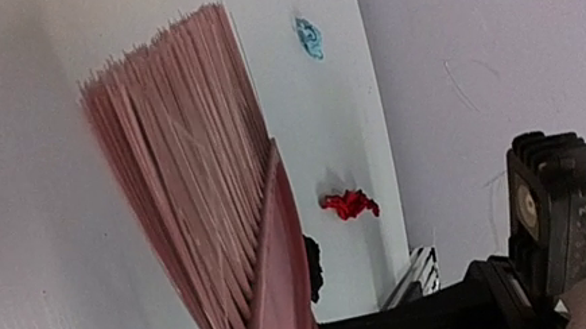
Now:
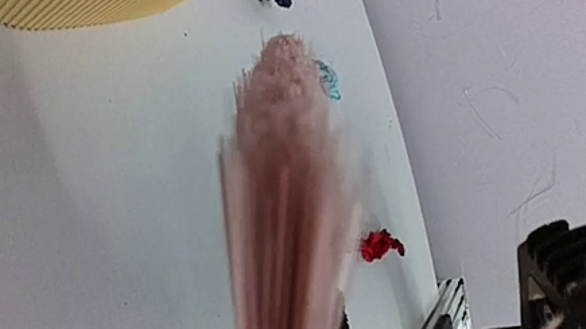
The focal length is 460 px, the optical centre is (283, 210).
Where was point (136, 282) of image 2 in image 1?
[117, 213]
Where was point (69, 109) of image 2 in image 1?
[61, 39]
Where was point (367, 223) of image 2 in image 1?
[343, 182]
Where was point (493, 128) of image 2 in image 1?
[472, 101]
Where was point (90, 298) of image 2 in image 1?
[72, 225]
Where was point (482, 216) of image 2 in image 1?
[457, 186]
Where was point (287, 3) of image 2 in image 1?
out of view
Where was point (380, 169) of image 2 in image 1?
[358, 131]
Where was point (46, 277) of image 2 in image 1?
[29, 200]
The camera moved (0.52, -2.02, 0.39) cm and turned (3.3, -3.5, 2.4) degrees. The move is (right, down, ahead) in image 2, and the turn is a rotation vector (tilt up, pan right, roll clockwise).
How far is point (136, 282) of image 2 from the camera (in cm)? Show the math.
Match in image 1: (117, 213)
Lens distortion: too large to triangulate
Estimated depth ≈ 24.1 cm
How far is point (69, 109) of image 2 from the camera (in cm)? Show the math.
Match in image 1: (61, 39)
Lens distortion: too large to triangulate
Estimated depth ≈ 22.2 cm
